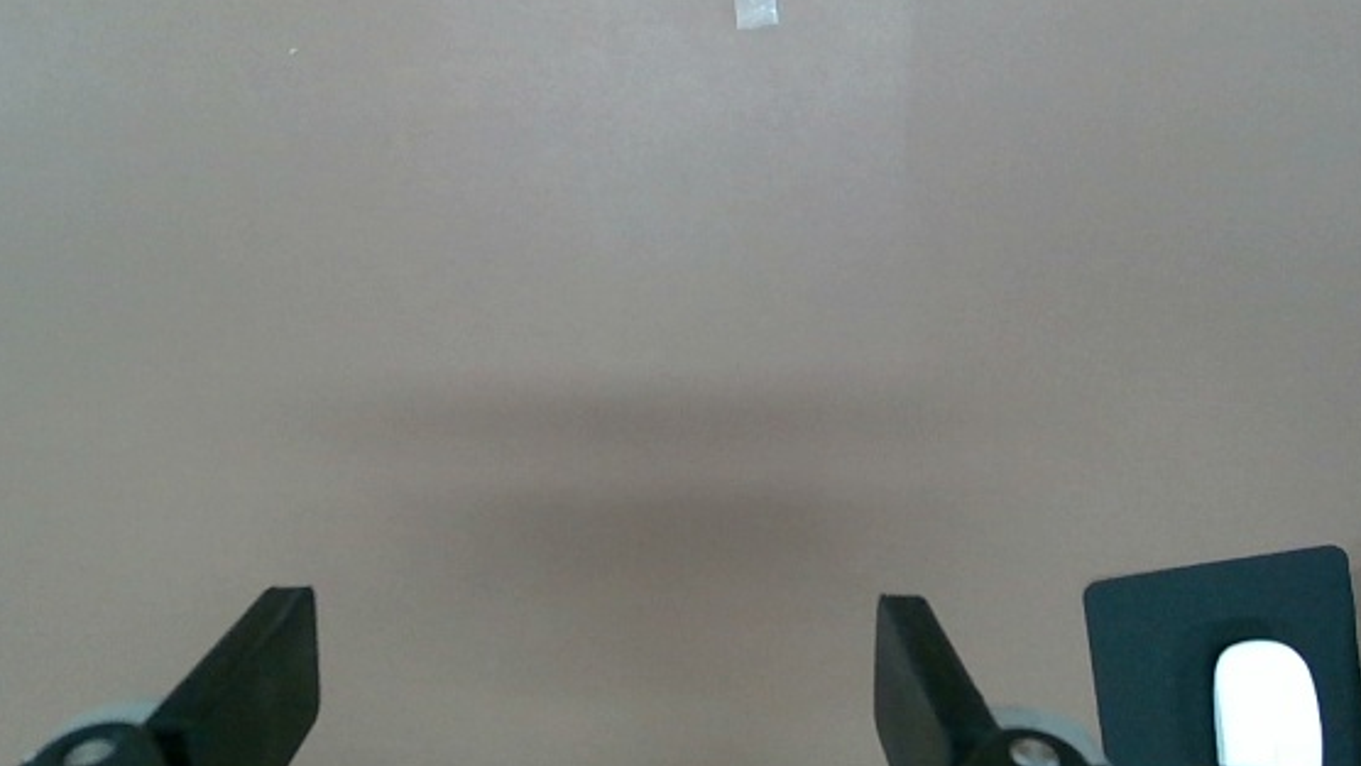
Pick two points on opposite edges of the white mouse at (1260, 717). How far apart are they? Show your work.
Physical span ≈ 6.1 cm
Endpoints: (1215, 717), (1320, 717)
Span in pixels = 1320 − 1215 = 105 px
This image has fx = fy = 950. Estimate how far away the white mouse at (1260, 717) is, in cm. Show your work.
Depth = focal length × physical span ÷ span in pixels = 950 × 6.1 ÷ 105 = 55.2 cm
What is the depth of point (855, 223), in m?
0.57
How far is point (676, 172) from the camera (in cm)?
56.7
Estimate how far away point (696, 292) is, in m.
0.57
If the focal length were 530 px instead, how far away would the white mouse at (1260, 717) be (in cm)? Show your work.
Depth = focal length × physical span ÷ span in pixels = 530 × 6.1 ÷ 105 = 30.8 cm
